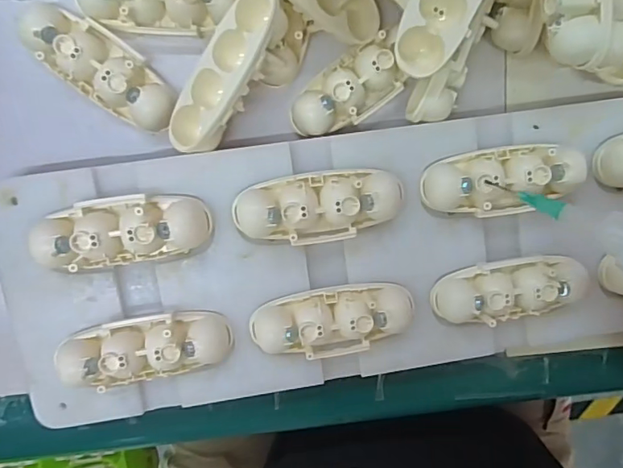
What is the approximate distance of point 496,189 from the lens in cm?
18.9

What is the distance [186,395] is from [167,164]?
0.092 meters

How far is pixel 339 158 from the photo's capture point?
20.0 cm

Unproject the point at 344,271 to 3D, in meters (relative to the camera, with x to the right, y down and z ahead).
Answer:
(0.014, 0.015, 0.207)

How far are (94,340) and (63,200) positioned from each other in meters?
0.053

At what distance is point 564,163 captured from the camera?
0.616 ft

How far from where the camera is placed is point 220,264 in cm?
20.3

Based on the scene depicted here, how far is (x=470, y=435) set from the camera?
1.328ft

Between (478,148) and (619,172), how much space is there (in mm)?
56

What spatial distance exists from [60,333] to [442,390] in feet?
0.540

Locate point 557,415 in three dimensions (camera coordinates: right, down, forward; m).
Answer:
(0.202, 0.148, 0.404)

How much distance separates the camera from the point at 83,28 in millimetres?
200

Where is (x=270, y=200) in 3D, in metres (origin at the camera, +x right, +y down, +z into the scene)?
(-0.015, -0.012, 0.194)

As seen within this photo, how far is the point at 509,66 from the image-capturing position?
218mm

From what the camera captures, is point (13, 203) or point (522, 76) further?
point (522, 76)

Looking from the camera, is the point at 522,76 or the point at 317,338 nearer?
the point at 317,338

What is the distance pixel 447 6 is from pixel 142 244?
142 millimetres

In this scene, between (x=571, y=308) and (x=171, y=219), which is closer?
(x=171, y=219)

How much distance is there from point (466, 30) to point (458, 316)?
106 mm

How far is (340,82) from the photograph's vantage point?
0.201 m

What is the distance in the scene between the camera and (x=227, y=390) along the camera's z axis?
0.209m
